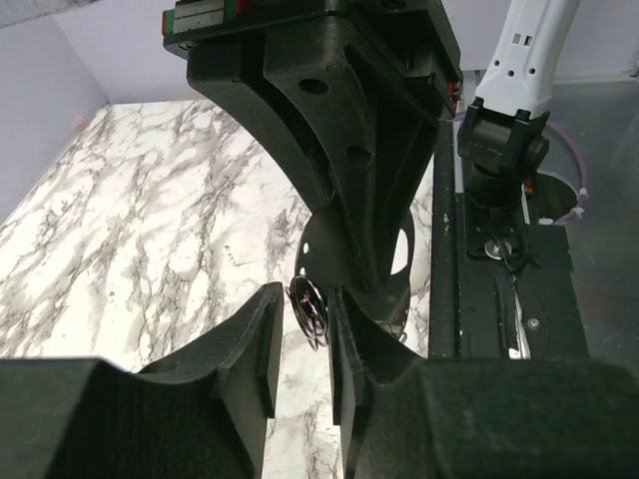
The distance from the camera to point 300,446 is 14.8in.
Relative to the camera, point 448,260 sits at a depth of 19.0in.
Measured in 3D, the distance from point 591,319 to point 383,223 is 14.1in.
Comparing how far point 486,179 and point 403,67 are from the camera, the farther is point 486,179.
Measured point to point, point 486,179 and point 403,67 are 14.8in apart.
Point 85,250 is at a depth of 23.2in.
